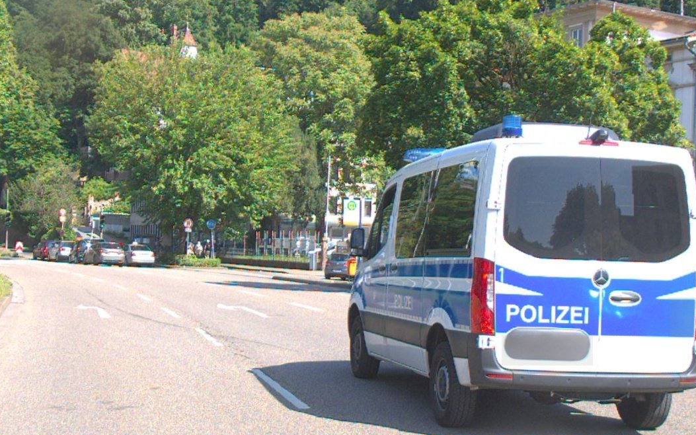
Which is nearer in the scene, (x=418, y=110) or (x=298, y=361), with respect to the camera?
(x=298, y=361)

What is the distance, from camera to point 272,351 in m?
14.7

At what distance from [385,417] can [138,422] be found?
2.14 metres

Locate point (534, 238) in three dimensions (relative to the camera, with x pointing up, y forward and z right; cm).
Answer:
(-16, 821, 140)

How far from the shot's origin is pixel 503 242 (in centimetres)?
816

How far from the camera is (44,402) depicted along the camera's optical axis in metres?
9.83

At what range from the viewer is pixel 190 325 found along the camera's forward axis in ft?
62.3

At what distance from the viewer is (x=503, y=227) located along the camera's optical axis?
819cm

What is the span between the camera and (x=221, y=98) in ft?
235

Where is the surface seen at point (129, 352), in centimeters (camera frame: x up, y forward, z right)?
(-176, 1442, -299)

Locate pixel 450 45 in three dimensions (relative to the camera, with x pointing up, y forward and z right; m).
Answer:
(5.15, 34.17, 3.20)

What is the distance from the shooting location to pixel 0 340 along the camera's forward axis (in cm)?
1587

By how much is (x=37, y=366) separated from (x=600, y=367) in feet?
23.8

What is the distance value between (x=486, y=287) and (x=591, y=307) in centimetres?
80

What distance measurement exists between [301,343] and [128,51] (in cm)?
6106

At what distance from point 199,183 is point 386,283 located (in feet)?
187

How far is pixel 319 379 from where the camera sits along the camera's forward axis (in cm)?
1177

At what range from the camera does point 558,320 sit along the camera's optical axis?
8002mm

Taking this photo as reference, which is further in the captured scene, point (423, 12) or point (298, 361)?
point (423, 12)

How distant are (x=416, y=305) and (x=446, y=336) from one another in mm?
756

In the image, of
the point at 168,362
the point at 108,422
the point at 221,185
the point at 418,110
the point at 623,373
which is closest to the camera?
the point at 623,373

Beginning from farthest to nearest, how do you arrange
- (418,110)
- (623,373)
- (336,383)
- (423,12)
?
(423,12)
(418,110)
(336,383)
(623,373)

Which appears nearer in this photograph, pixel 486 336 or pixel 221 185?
pixel 486 336
